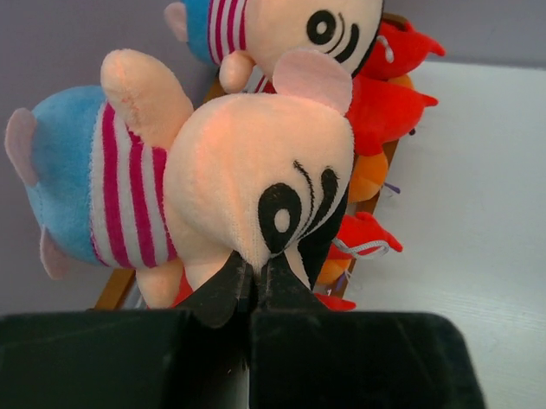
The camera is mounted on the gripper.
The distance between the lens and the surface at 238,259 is 11 centimeters.
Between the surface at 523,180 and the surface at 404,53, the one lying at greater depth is the surface at 523,180.
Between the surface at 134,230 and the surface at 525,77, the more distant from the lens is the surface at 525,77.
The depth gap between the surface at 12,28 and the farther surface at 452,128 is 25 centimeters.
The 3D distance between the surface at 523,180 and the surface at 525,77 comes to 20 centimeters.
